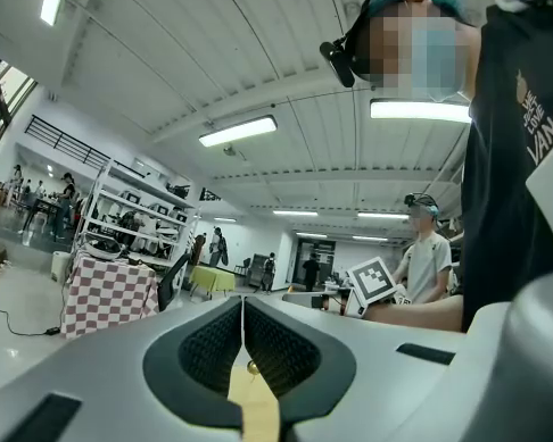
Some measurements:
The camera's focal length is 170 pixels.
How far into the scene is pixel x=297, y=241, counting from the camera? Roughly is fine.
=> 19 ft.
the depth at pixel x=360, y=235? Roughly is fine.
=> 18 ft.
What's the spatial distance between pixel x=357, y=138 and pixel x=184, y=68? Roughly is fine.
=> 8 ft.
